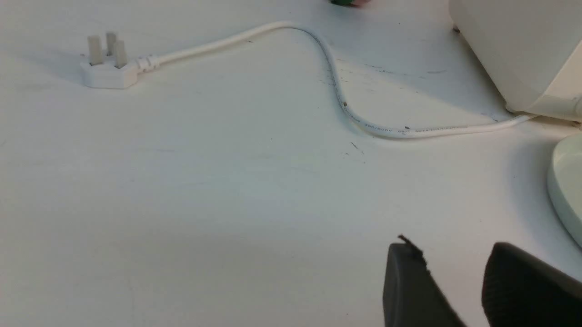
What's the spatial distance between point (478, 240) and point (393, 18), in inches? approximately 13.0 in
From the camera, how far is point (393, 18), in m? approximately 0.513 m
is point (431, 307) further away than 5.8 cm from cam yes
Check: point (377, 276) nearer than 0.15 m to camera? no
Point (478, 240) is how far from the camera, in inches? approximately 11.1 in
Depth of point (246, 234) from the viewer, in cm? approximately 24.2 cm
